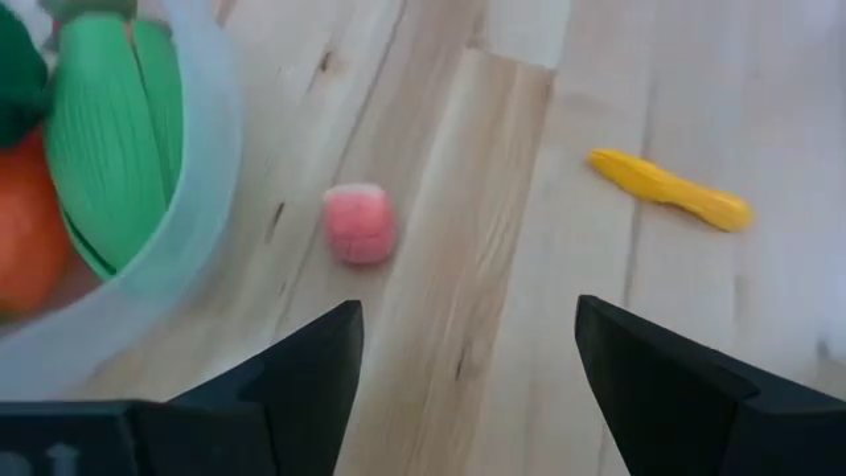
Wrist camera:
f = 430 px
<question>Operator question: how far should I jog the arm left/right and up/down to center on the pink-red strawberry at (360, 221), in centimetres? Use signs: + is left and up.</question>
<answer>[+3.4, +1.1]</answer>
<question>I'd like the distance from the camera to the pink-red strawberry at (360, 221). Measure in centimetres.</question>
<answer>14.9</answer>
